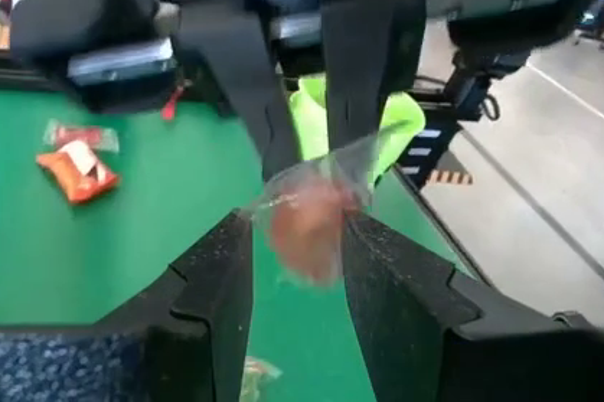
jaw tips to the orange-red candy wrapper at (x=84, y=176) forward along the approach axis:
0.315 metres
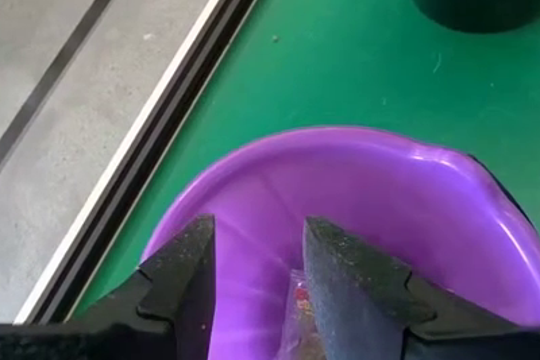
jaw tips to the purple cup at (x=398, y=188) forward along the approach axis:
0.084 metres
